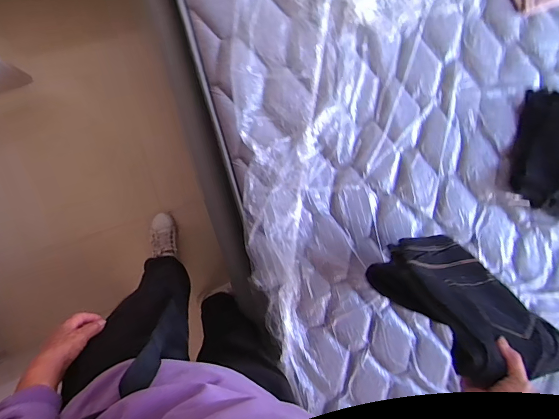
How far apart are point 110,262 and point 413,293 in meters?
1.160

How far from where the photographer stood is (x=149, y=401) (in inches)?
13.59

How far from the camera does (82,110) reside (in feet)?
4.448

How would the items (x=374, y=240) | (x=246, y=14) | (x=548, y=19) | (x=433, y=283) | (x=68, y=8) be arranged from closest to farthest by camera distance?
1. (x=433, y=283)
2. (x=246, y=14)
3. (x=374, y=240)
4. (x=548, y=19)
5. (x=68, y=8)

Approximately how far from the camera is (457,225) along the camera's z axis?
2.704ft

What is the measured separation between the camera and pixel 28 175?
1.310 metres

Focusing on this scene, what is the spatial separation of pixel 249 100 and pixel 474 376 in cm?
56.2

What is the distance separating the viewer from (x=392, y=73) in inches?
30.85

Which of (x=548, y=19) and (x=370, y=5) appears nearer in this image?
(x=370, y=5)

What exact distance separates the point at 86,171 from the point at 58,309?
0.491 meters

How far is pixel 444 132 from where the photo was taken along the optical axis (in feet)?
2.664

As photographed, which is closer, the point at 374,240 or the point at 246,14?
the point at 246,14

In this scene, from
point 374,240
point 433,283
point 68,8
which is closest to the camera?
point 433,283

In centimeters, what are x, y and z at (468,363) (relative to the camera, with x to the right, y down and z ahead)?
(23.6, 19.3, 49.1)

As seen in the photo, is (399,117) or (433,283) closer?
(433,283)

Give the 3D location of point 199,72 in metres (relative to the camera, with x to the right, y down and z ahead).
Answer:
(-0.153, -0.262, 0.737)

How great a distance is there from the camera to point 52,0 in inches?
47.78

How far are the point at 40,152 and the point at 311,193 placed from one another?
1.076 m

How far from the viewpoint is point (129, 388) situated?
1.289ft

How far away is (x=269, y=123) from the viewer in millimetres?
742

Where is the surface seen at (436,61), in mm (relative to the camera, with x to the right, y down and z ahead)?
(323, -305, 807)

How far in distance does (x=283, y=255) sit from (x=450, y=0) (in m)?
0.616

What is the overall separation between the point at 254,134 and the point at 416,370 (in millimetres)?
590
